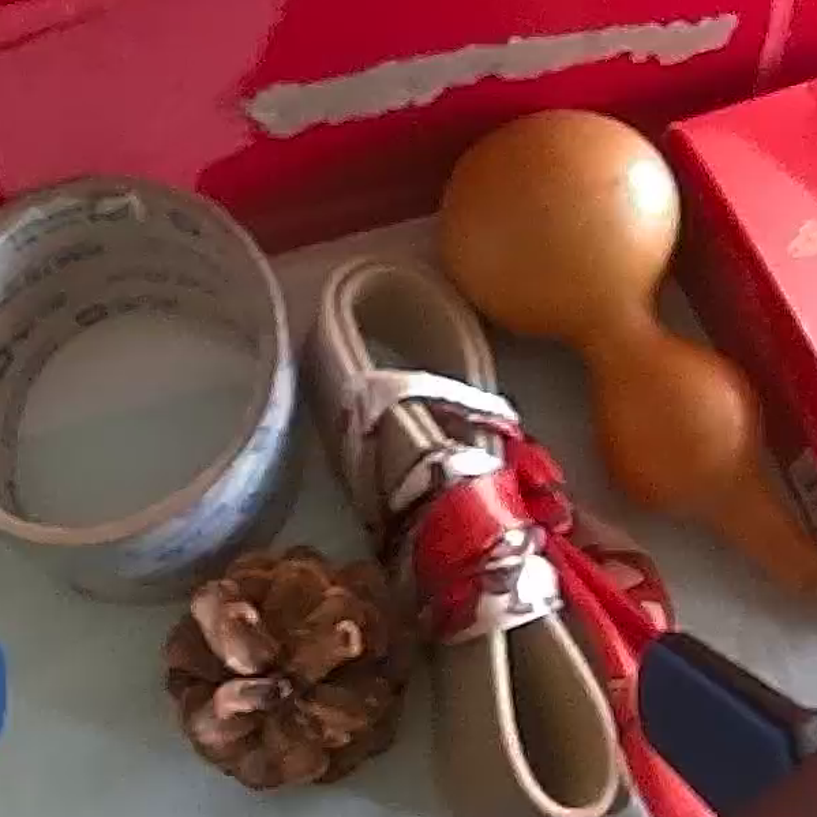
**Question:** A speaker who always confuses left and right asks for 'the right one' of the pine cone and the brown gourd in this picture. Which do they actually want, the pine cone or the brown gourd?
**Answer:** The pine cone.

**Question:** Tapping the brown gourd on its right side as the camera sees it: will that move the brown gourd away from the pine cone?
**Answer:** No.

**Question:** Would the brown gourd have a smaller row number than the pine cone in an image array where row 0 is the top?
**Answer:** Yes.

